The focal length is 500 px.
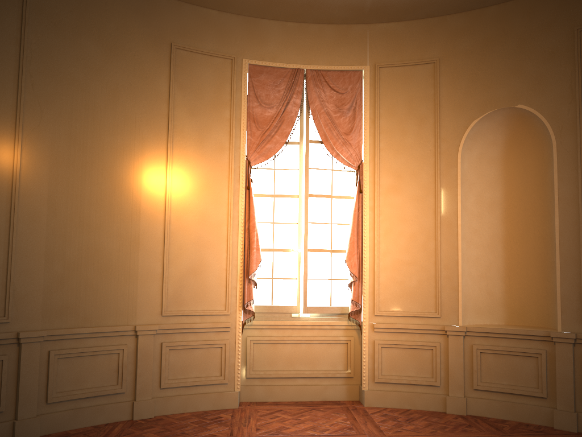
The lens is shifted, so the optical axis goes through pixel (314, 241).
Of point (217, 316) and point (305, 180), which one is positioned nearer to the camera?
point (217, 316)

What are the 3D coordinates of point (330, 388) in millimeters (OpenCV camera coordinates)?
(181, 1644, 5638)

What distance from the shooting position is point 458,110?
5413mm

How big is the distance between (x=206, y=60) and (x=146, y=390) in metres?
3.45

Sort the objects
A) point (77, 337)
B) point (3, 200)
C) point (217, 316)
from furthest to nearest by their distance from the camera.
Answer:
point (217, 316)
point (77, 337)
point (3, 200)

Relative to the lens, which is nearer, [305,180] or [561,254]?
[561,254]

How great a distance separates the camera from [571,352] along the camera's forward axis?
15.2ft

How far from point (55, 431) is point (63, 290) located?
1212 millimetres

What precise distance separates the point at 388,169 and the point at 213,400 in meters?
3.08

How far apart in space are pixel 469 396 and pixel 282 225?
2.71 m

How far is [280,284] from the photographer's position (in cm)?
570

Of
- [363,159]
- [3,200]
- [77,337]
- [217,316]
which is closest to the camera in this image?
[3,200]

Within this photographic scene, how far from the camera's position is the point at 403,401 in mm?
5332

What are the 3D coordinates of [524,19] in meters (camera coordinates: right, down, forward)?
(2.15, -2.27, 5.15)

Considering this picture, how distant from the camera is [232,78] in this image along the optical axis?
5.50 metres

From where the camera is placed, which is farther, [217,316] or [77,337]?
[217,316]

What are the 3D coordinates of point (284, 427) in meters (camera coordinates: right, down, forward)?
(-0.27, 1.69, 4.60)

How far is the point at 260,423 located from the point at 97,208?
2.52 metres

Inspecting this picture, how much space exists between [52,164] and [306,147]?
2593 millimetres

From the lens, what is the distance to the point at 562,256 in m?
4.79

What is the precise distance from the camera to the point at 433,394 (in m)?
5.29

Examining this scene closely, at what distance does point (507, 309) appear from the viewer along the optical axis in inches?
215

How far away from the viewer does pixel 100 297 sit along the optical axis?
15.4 ft
